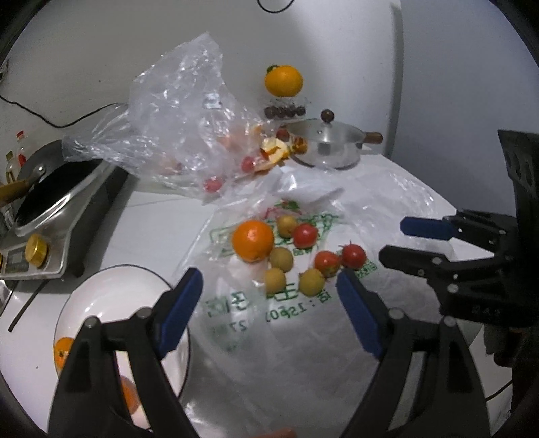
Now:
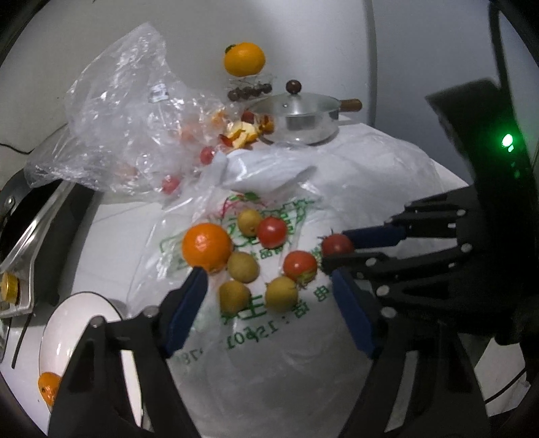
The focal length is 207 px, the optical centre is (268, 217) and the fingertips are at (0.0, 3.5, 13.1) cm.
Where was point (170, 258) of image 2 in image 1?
[223, 245]
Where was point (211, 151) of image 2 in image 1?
[252, 161]
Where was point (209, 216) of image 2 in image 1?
[256, 216]
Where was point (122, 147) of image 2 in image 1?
[174, 142]
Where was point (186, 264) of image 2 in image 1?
[233, 252]
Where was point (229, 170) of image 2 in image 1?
[281, 182]
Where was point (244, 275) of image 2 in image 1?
[284, 264]
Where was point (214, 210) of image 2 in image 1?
[261, 212]
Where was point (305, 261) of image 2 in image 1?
[331, 259]
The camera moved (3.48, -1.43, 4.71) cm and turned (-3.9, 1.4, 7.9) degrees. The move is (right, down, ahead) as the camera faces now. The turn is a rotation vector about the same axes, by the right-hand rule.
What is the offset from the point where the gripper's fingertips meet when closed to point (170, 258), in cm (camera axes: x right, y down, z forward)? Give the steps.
In image 1: (223, 245)
Lens distortion: too large to triangulate
Depth ≈ 16.5 cm
Right of the camera ≈ -8.5 cm
Down from the camera ≈ 3.6 cm
Offset = (right, down, depth) − fingertips = (-8.5, 3.6, 16.5) − (0.0, 3.5, 13.1) = (-8.5, 0.1, 3.4) cm
Between the fingers? no
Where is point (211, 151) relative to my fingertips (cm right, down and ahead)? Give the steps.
In image 1: (252, 161)
Lens distortion: too large to triangulate
Depth ≈ 29.2 cm
Right of the camera ≈ -8.6 cm
Down from the camera ≈ -9.9 cm
Offset = (right, down, depth) − fingertips = (-8.6, -9.9, 29.2) − (0.0, 3.5, 13.1) = (-8.6, -13.4, 16.1) cm
Between the fingers? no
